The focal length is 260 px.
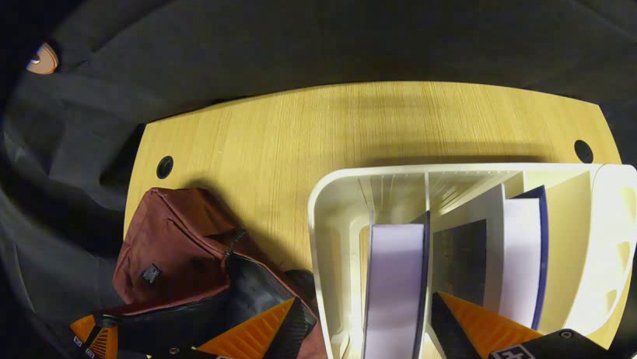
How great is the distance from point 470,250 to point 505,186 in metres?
0.078

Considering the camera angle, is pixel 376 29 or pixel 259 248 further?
pixel 259 248

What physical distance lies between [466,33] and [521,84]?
229 mm

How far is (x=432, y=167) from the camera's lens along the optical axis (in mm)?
154

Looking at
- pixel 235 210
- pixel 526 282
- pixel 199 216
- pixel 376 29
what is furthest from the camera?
pixel 235 210

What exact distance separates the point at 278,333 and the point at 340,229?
0.208 m

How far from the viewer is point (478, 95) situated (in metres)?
0.352

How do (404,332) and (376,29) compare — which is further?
(376,29)

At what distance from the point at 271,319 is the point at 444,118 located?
0.388 metres

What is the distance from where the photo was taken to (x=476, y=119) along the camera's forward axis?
1.118 feet

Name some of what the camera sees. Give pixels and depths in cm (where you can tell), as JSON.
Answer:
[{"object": "bookshelf", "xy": [331, 239]}, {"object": "schoolbag", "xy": [176, 255], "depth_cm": 30.1}]

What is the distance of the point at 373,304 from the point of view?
101mm

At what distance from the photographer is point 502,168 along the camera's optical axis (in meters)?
0.142

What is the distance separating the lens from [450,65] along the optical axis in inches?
11.42

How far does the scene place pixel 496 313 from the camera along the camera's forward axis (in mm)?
83

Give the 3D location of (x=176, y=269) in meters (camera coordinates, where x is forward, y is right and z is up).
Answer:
(0.299, -0.214, -0.140)

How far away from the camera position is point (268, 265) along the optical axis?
0.302m

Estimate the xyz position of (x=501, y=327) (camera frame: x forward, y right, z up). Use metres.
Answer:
(0.071, 0.081, -0.076)
